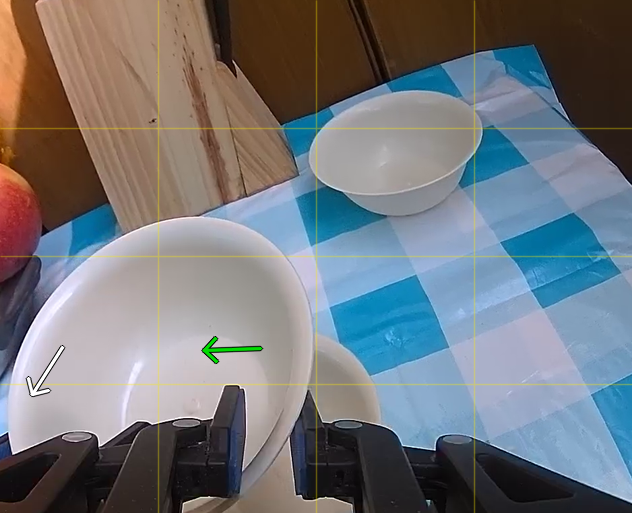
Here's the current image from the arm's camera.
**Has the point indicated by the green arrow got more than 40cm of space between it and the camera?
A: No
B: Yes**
A

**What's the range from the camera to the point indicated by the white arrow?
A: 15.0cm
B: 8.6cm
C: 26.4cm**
A

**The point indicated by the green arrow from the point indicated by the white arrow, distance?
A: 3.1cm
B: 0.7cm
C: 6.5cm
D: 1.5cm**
C

